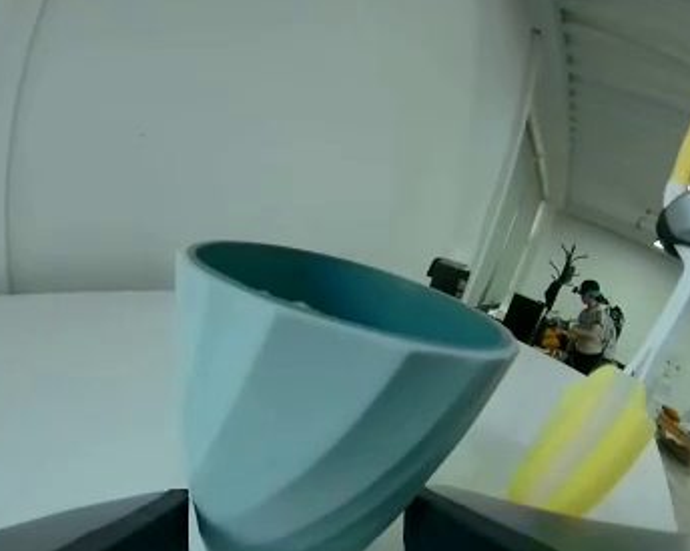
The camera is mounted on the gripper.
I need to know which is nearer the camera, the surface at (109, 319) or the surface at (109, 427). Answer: surface at (109, 427)
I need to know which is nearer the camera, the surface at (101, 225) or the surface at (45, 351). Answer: surface at (45, 351)
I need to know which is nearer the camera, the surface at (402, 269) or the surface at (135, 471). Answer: surface at (135, 471)
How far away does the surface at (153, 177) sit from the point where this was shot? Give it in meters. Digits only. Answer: 0.368
